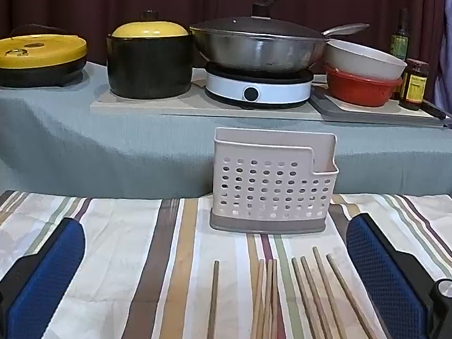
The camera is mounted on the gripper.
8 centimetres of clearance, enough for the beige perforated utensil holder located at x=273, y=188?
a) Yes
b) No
b
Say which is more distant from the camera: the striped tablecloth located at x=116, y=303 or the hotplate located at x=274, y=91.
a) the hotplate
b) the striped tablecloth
a
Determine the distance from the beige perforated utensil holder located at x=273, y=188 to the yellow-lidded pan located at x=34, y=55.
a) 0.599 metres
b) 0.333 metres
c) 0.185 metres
a
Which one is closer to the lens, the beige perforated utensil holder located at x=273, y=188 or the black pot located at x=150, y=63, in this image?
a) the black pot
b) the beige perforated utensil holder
b
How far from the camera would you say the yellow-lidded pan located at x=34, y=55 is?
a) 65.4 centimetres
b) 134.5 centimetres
a
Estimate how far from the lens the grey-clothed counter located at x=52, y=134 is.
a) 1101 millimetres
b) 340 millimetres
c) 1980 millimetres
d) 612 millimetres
d
